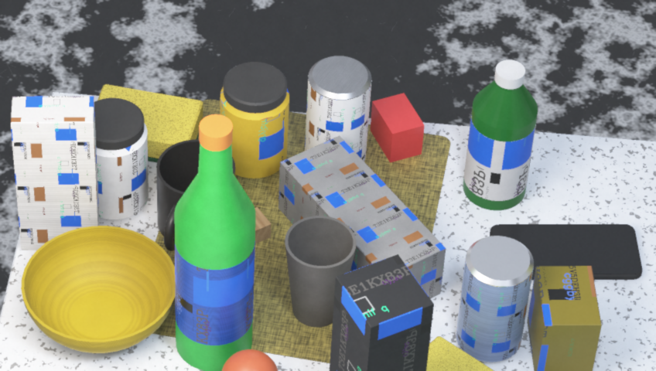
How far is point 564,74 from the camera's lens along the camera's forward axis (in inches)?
150.53

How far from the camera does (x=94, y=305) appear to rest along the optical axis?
2.247 metres

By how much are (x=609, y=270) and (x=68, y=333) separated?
1.830 ft

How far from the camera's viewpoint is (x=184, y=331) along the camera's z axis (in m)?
2.175

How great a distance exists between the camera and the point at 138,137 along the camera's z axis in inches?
89.24

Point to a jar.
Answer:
(121, 158)

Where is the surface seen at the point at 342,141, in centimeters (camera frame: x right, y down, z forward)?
(1.5, -4.6, 233.0)

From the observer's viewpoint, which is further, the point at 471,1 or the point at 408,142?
the point at 471,1

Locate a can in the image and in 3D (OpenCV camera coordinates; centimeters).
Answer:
[338, 103], at (1.1, -8.5, 230.9)

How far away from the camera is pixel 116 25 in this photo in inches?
152.07

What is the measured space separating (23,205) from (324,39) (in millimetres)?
1657

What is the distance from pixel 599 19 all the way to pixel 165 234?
1.825 metres

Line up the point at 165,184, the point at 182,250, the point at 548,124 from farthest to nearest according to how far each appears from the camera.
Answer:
the point at 548,124
the point at 165,184
the point at 182,250

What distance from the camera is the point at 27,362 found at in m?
2.198

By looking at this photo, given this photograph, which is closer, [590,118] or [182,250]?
[182,250]

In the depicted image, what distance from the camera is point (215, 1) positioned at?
3916 millimetres

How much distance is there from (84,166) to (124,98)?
21.1 cm

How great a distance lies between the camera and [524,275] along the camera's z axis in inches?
84.40

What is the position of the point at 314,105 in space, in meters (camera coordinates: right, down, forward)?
(-0.014, -0.083, 2.329)
